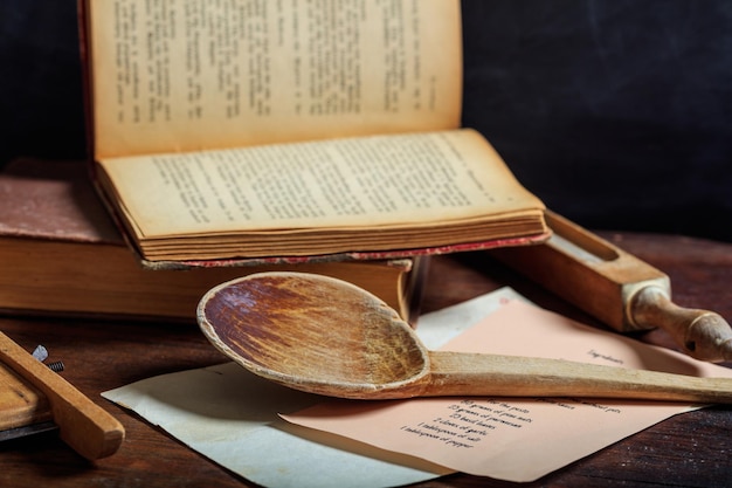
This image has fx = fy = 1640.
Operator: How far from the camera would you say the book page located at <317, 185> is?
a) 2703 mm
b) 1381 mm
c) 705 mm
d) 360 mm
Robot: c)
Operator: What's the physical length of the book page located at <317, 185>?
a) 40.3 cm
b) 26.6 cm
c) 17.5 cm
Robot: c)
